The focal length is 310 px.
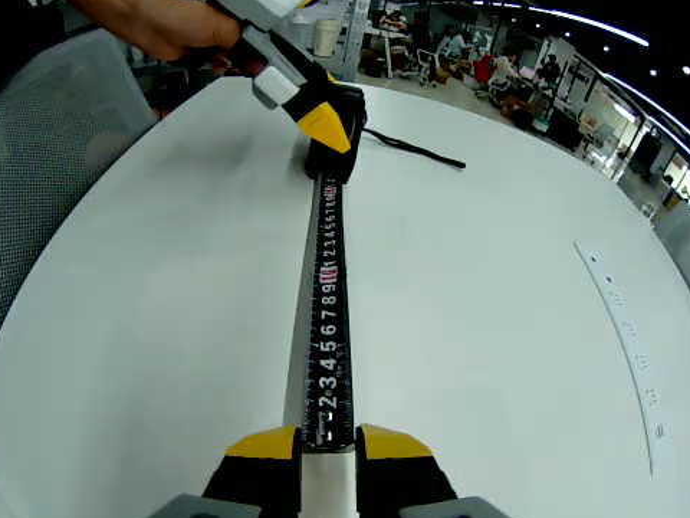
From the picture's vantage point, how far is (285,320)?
0.185 meters

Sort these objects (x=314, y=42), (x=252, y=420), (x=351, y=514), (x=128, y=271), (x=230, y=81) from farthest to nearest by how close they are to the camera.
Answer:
1. (x=314, y=42)
2. (x=230, y=81)
3. (x=128, y=271)
4. (x=252, y=420)
5. (x=351, y=514)

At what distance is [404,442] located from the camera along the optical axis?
0.281 feet

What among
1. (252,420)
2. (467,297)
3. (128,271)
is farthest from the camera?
(467,297)

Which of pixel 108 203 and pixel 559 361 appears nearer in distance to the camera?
pixel 559 361

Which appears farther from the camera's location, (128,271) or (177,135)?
(177,135)

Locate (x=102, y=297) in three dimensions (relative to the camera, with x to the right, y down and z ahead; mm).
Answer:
(-173, 24, 166)

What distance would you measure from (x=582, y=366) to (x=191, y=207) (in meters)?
0.374

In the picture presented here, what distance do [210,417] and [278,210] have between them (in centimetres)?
17.4

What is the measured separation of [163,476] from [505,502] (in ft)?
0.643

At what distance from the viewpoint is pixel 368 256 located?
0.768 feet

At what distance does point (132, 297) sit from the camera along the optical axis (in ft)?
0.566

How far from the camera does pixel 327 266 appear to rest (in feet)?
0.672

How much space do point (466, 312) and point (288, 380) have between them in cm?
13.8

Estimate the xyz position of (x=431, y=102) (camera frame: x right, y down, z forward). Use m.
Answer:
(0.194, -0.347, 0.593)

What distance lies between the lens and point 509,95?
12.884 feet

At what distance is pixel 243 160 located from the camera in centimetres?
30.4

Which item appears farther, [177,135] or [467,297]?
[177,135]

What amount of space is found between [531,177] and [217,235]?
18.78 inches

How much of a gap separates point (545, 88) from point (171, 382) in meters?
5.750

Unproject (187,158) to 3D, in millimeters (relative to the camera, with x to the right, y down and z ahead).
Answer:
(-173, -115, 295)

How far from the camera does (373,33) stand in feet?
11.659

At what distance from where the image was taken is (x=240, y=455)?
74mm
